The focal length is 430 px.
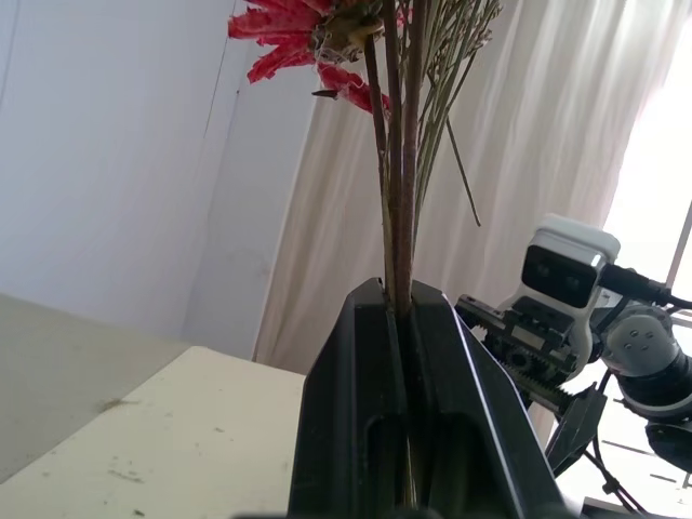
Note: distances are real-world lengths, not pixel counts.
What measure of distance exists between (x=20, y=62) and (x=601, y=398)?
2.933 feet

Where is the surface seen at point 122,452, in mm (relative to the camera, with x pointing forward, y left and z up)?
(395, 209, -176)

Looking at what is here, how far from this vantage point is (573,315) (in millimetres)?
245

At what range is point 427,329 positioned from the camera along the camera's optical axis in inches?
2.78

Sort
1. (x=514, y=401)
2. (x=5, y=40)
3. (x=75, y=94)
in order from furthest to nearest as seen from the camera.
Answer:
(x=75, y=94), (x=5, y=40), (x=514, y=401)

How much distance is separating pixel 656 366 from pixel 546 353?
0.143m

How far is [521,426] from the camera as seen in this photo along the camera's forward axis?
2.43 inches

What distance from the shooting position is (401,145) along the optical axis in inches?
3.15

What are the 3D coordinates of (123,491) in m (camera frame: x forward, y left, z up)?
(0.347, 0.183, -0.187)

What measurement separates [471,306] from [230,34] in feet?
0.673

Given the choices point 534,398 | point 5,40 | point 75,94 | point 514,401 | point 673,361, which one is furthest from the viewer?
point 75,94

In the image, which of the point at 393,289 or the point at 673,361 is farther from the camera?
the point at 673,361

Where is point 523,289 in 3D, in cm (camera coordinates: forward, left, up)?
(25.9, -10.8, -1.5)

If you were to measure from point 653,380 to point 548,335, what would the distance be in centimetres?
15.3

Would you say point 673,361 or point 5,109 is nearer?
point 673,361

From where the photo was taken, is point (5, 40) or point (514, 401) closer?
point (514, 401)

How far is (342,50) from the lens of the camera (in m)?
0.100

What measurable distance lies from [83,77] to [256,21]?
2.909 feet

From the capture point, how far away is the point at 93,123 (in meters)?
0.849

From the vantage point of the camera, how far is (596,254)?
23.4 centimetres

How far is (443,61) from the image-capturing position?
0.295 feet

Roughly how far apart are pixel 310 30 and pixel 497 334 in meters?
0.208

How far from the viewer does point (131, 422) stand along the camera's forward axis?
1.466 feet
